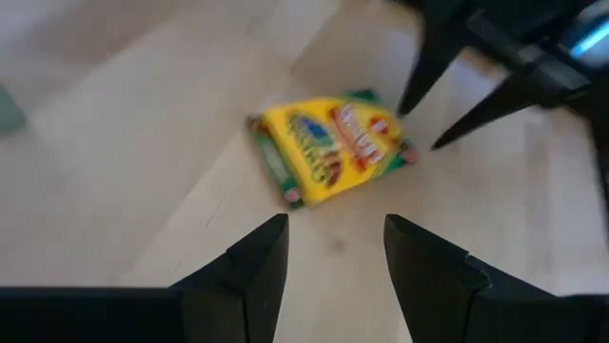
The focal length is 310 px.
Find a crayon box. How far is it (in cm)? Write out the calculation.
Location: (327, 148)
Edges: (313, 99), (351, 187)
Size in pixels = sqrt((351 - 313)**2 + (187 - 99)**2) = 96 px
Physical size ~ 6.8 cm
Distance = focal length * physical size / size in pixels = 310 * 6.8 / 96 = 22.0 cm
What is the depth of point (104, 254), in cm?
14.8
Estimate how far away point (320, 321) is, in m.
0.17
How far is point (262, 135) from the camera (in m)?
0.21
